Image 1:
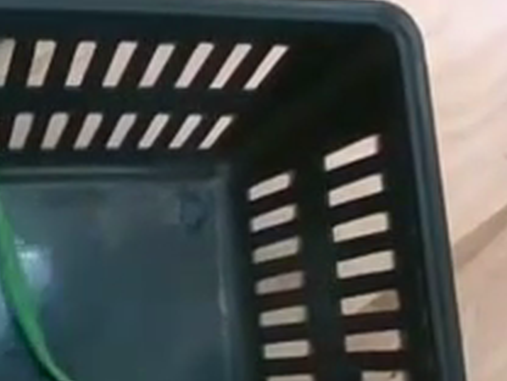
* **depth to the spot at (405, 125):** 14.5 cm
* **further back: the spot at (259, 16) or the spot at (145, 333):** the spot at (145, 333)
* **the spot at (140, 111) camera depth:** 15.6 cm
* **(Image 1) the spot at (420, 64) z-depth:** 14.7 cm
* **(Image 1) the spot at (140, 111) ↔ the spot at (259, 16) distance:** 3.2 cm
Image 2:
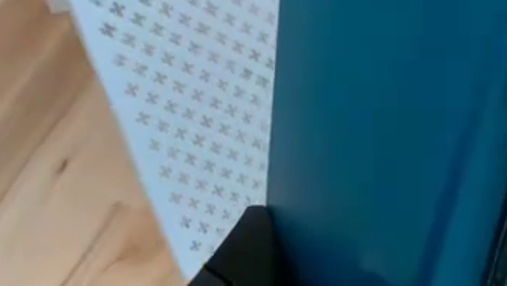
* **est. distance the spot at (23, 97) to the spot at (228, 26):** 17.9 cm
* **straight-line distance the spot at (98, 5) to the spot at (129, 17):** 1.6 cm
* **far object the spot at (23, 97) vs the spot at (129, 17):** the spot at (23, 97)
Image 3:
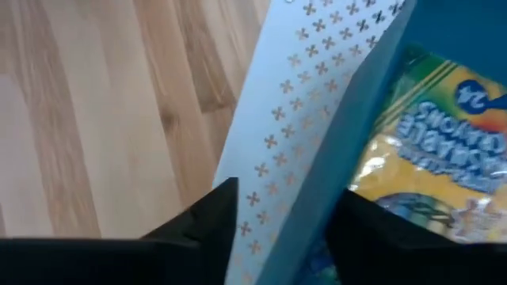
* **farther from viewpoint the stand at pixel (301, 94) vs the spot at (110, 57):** the spot at (110, 57)
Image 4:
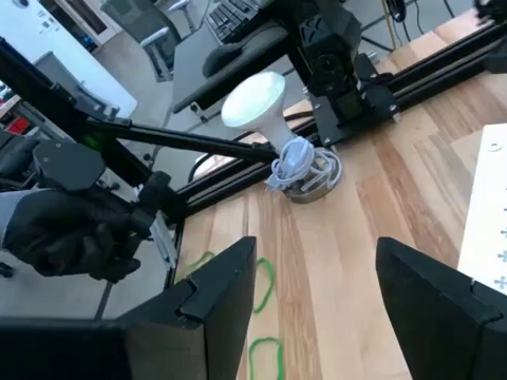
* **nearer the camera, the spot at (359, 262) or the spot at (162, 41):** the spot at (359, 262)
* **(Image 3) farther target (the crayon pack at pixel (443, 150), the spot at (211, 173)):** the spot at (211, 173)
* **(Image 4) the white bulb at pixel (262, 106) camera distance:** 41.2 cm
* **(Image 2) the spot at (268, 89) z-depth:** 28.9 cm
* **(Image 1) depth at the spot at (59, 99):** 14.5 cm
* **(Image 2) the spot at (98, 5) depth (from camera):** 23.9 cm
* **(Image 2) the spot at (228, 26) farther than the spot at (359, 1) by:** 20.7 cm
